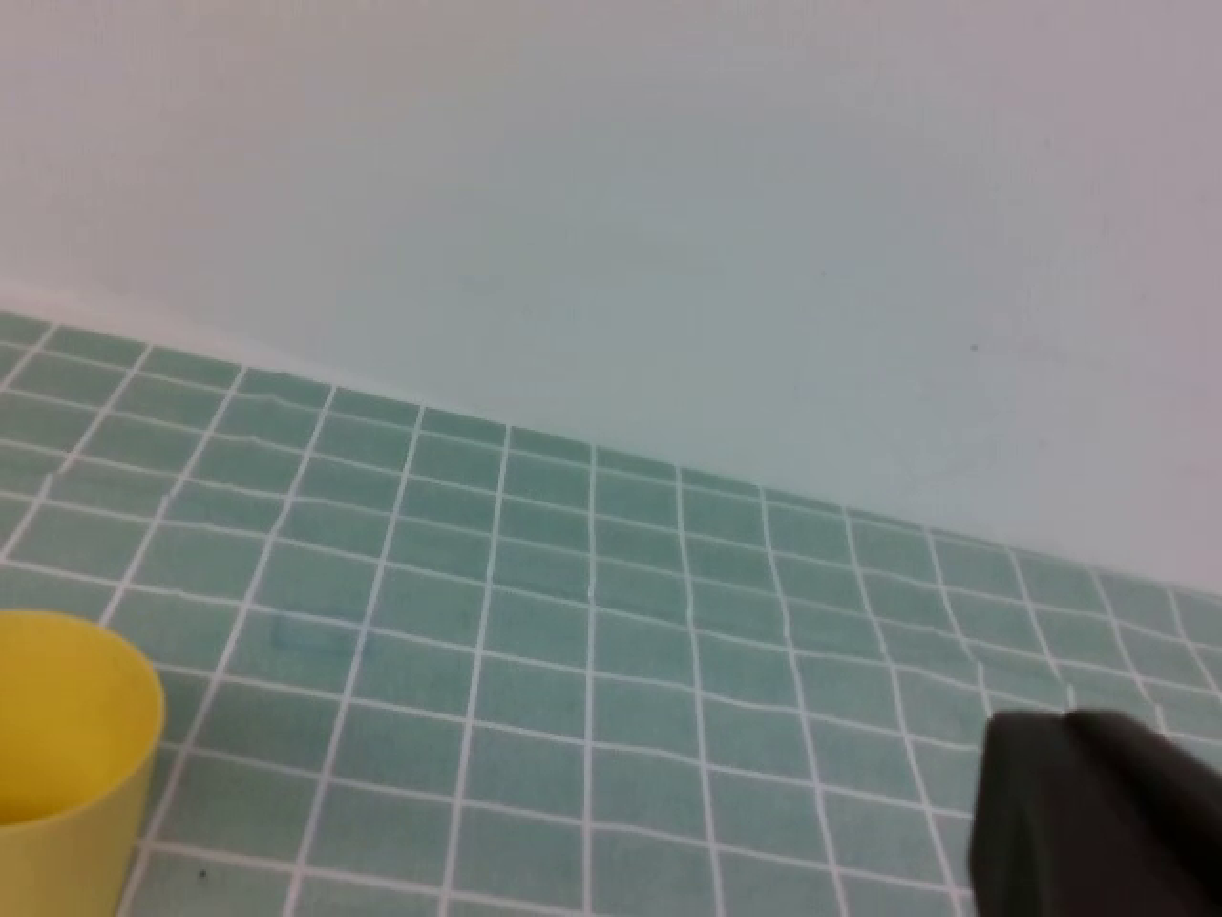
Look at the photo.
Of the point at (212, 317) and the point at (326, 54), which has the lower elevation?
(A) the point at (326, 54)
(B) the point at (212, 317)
(B)
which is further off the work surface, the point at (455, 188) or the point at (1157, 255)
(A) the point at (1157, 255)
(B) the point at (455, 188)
(A)
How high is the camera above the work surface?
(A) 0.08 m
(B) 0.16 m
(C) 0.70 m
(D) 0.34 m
(D)
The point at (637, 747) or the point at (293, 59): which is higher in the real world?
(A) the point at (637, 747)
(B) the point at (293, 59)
(B)
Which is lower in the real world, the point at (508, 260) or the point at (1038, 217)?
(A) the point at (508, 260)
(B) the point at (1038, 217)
(A)
